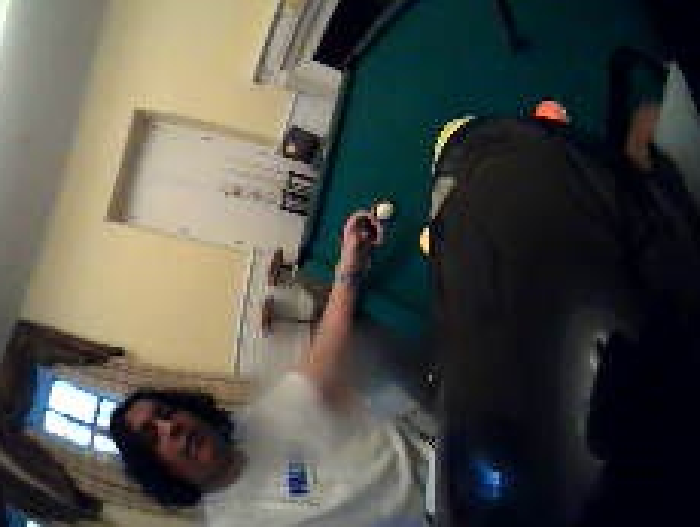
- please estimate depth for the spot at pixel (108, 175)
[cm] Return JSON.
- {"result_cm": 178.3}
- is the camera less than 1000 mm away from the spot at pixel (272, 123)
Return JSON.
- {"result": false}
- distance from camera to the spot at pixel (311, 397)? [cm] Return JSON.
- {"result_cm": 56.0}
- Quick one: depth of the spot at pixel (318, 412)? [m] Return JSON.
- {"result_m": 0.540}
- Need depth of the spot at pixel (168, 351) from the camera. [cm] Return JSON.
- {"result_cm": 194.7}
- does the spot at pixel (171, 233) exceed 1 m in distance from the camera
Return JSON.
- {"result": true}
